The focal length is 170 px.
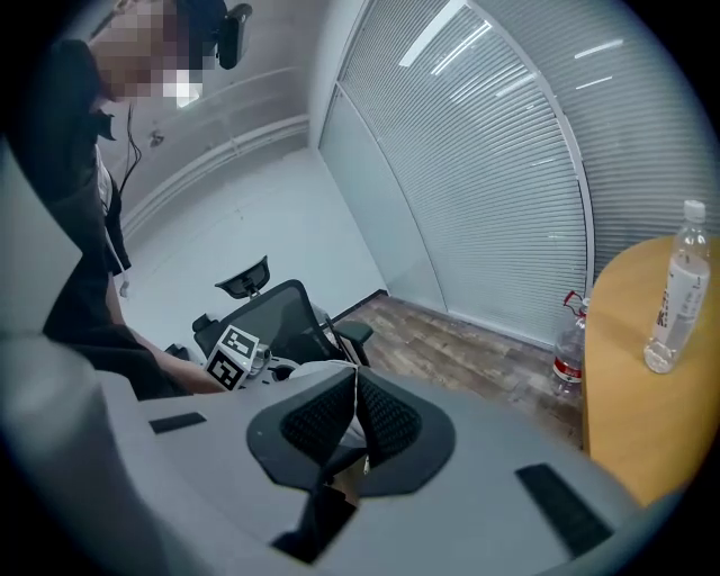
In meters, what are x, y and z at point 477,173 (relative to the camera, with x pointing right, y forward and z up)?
(0.621, 0.693, 0.596)

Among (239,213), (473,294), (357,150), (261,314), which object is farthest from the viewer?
(239,213)

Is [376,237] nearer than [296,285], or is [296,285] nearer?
[296,285]

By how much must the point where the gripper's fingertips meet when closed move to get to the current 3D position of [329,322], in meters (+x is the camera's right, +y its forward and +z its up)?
(-0.226, 1.140, -0.218)

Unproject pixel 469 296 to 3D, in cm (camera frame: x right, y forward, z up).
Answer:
(87.0, 120.9, -8.0)

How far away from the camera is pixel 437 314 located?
5.450 ft

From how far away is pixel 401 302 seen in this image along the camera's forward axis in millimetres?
2288

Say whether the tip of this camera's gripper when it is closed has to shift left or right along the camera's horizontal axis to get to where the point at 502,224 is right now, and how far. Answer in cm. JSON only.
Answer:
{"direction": "right", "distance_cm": 77.5}

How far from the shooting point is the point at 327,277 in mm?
2473

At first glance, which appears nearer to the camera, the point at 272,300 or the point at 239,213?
the point at 272,300

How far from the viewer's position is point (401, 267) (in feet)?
6.282

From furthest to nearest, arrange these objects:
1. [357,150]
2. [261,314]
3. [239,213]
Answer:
[239,213] → [357,150] → [261,314]

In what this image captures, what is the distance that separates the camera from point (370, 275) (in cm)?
264.8

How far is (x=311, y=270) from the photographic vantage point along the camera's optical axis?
2.388 m

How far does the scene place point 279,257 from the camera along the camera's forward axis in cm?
223.5

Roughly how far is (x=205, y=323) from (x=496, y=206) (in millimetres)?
3290

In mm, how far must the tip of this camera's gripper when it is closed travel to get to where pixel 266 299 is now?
930

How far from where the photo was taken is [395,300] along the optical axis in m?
2.404

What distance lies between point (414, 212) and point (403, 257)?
568 mm

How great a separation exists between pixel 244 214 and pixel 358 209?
1599 millimetres

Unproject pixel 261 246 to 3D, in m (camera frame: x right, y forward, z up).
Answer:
(-1.373, 2.143, 0.550)

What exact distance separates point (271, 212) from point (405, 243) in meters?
1.875

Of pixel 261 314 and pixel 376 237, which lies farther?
pixel 376 237

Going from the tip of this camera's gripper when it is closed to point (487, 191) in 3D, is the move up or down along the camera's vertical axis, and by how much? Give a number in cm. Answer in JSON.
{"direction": "up", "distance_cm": 55.3}

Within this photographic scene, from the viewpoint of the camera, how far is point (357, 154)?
1444mm

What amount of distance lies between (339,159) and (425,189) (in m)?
1.325

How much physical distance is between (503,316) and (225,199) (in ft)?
11.163
